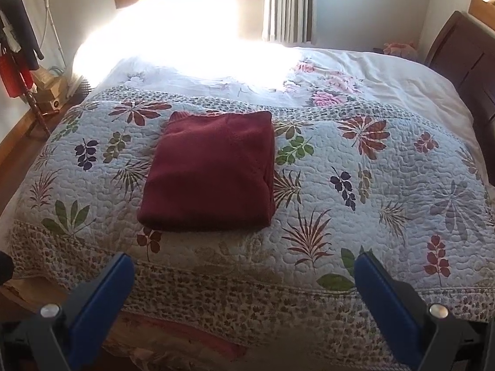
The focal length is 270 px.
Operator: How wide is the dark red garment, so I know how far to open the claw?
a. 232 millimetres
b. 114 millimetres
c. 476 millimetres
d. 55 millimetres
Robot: a. 232 millimetres
